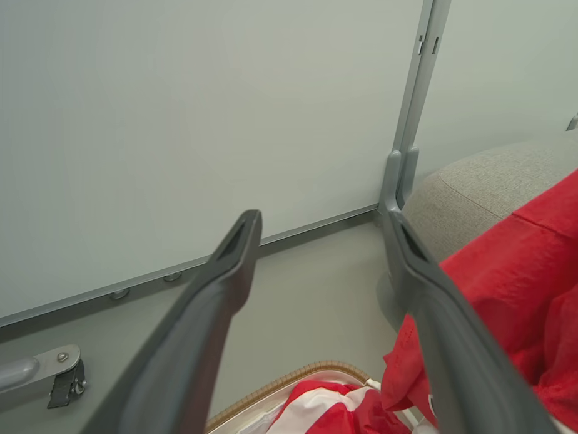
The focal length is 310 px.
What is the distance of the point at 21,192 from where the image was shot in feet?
1.454

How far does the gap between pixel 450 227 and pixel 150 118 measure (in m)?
0.470

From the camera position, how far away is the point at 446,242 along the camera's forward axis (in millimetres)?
432

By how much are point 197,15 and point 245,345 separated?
0.545 meters

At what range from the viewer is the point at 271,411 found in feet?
1.297

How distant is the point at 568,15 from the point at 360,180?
2.613 feet

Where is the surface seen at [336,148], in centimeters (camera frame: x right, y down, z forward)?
(10.5, -15.1, 66.0)

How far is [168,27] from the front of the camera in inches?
16.03

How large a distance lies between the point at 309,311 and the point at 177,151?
1.319 feet

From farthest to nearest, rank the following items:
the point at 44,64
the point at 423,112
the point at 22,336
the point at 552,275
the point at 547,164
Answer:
the point at 423,112 > the point at 22,336 > the point at 547,164 > the point at 44,64 > the point at 552,275

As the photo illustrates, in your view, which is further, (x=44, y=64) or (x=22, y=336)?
(x=22, y=336)

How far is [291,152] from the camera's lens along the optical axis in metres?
0.612

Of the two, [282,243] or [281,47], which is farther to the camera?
[282,243]

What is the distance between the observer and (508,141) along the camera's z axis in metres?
0.978

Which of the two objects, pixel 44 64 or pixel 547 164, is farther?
pixel 547 164

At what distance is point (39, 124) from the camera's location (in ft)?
1.338

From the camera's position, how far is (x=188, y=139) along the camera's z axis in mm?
508

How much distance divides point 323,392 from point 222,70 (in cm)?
47.7

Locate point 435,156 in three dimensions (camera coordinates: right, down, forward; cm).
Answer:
(41.8, -17.3, 83.6)

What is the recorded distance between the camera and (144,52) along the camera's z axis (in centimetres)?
41.2

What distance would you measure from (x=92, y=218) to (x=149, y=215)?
83 mm

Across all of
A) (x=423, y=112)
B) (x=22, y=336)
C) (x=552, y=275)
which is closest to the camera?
(x=552, y=275)

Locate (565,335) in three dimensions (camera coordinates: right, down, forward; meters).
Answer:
(0.144, 0.062, 0.145)
